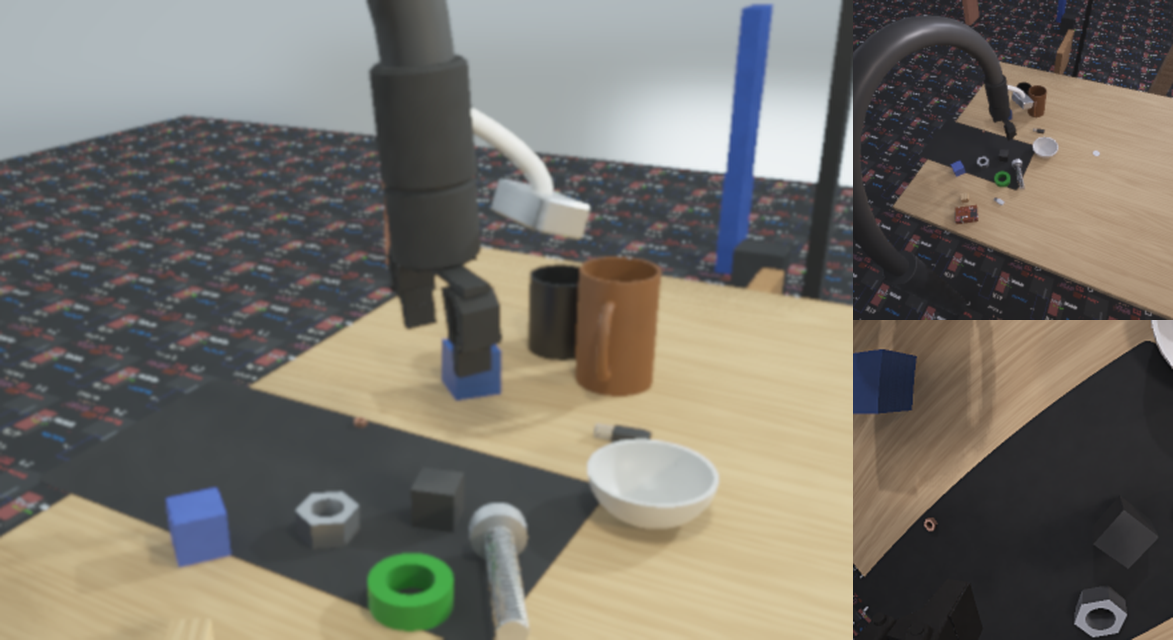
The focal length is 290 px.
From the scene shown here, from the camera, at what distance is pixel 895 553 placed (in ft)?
0.883

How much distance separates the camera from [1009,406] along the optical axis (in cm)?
20.5

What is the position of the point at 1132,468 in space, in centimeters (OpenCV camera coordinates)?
(8.3, -0.9, 19.1)

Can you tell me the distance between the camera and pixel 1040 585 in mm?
235

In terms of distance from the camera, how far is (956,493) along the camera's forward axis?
0.233 meters

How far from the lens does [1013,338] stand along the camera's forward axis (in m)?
0.192

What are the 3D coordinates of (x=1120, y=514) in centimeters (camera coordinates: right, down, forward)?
(6.7, 2.1, 17.0)

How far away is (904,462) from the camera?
0.241 m

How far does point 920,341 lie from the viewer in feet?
0.694

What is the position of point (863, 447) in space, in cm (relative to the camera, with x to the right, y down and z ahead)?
(-14.2, -3.0, 25.0)

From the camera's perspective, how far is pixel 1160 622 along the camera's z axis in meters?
0.216

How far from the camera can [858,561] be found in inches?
11.47
